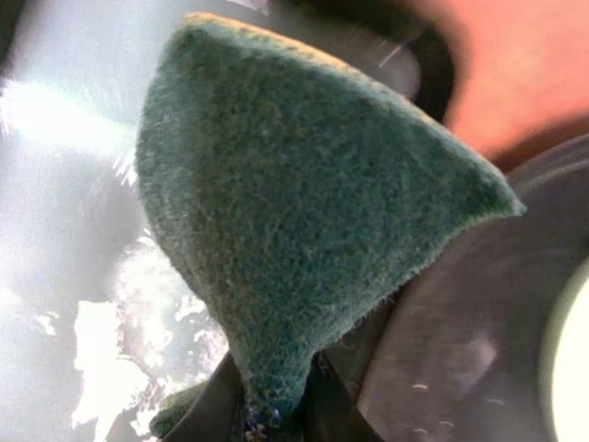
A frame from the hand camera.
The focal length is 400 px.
**I'm trying to figure out if pixel (162, 366) or pixel (540, 91) is closer to the camera. Which?**
pixel (162, 366)

**What distance separates pixel (31, 364) from the camera, in mm?**
174

**Is it pixel (52, 355) or pixel (511, 124) that's farther from the camera?**
pixel (511, 124)

